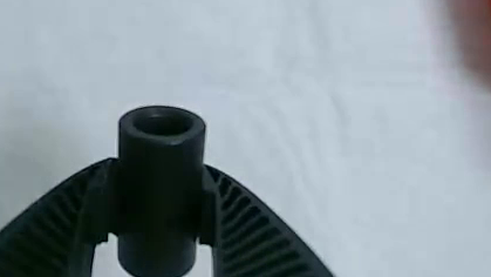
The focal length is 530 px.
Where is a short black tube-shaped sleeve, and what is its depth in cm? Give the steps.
Location: (161, 142)
Edge pixels: (118, 192), (202, 195)
Size in the image = √((202 − 118)² + (195 − 192)²) = 84 px
True size ≈ 2.0 cm
Distance from the camera = focal length × true size ÷ size in the image = 530 × 2.0 ÷ 84 = 12.6 cm
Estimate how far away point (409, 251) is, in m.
0.188
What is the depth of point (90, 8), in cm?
21.6
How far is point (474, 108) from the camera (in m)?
0.203
